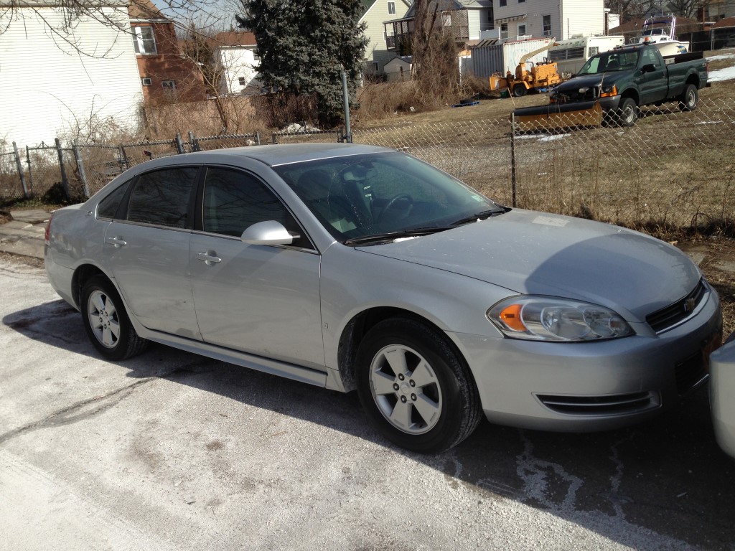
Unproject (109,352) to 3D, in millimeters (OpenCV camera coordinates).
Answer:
(-2073, 620, 5562)

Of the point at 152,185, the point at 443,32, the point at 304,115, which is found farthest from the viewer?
the point at 443,32

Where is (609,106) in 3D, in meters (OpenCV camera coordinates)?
(5.34, -3.72, 15.25)

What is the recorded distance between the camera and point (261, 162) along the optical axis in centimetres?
448

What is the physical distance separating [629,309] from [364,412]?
171cm

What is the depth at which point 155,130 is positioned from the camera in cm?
2616

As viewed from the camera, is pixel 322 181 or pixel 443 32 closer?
pixel 322 181

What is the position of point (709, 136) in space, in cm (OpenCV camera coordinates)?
(620, -252, 1255)

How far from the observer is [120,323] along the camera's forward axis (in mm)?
5383

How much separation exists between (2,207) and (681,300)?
15.2 metres

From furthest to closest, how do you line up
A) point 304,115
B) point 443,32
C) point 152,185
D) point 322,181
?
point 443,32 > point 304,115 > point 152,185 > point 322,181

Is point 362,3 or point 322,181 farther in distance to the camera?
point 362,3

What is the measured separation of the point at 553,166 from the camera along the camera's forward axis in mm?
7832

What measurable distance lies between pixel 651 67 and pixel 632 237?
46.0ft

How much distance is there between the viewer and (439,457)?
373cm

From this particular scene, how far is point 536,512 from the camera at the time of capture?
3180 millimetres

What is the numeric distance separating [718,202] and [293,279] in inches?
235

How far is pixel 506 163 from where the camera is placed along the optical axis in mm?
12648

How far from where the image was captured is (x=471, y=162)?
12367mm

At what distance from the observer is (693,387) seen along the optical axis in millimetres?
3449

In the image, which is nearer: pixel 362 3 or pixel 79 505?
pixel 79 505

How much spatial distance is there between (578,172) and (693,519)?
27.9ft

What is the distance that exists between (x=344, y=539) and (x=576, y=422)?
3.94 ft
